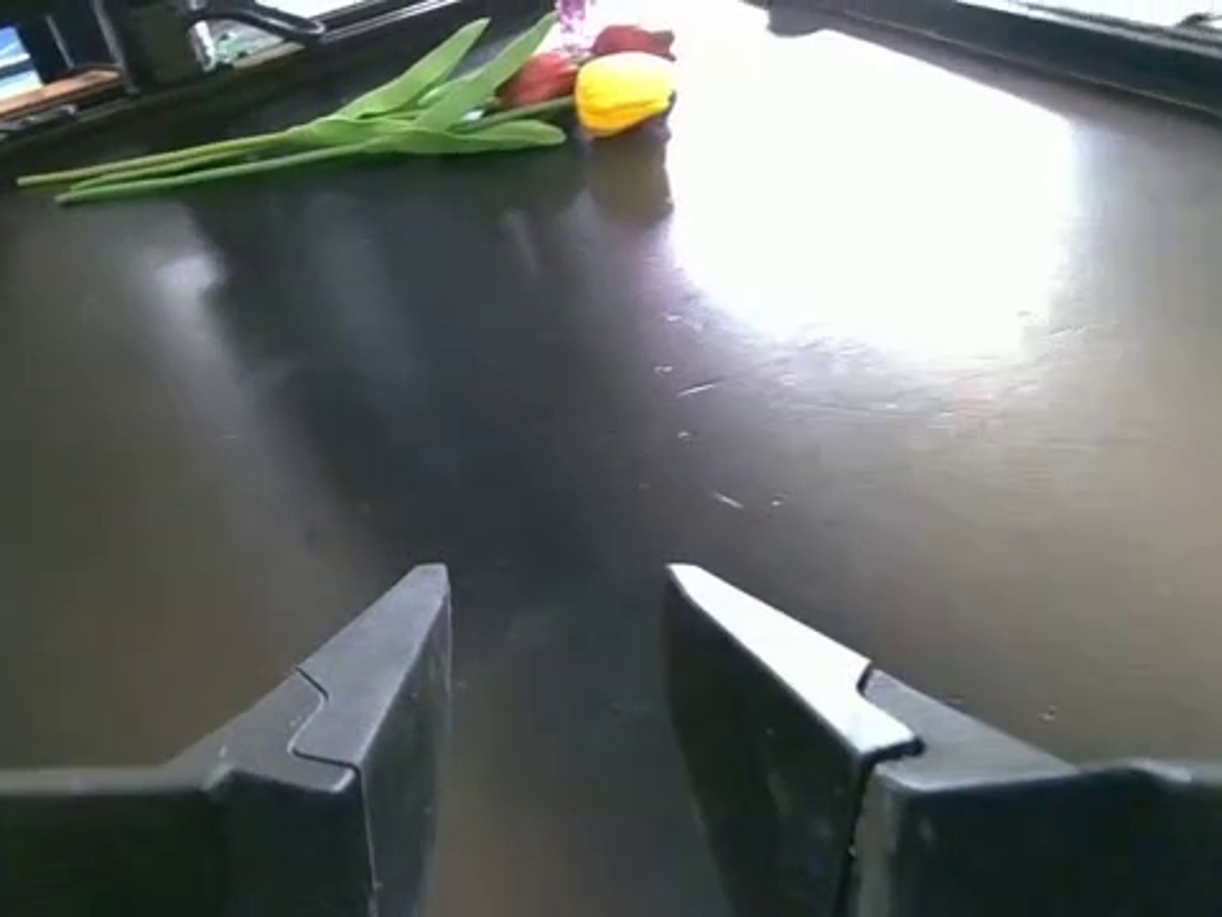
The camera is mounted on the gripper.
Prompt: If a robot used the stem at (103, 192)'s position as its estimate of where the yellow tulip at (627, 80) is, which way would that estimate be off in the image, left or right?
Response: Left.

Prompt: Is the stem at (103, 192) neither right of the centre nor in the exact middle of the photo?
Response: Yes.

